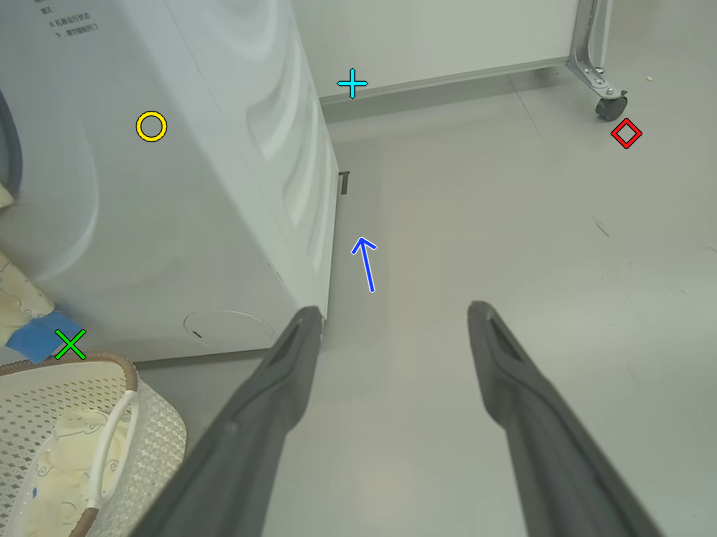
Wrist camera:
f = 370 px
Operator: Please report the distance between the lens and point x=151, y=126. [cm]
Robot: 27.8 cm from the camera.
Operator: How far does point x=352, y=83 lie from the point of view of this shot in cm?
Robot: It's 87.3 cm away.
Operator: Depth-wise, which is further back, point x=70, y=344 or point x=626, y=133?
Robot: I'd go with point x=626, y=133.
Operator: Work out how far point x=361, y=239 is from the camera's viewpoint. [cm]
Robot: Close to 68.1 cm.
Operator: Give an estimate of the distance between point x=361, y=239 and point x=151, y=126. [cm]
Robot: Close to 43.4 cm.
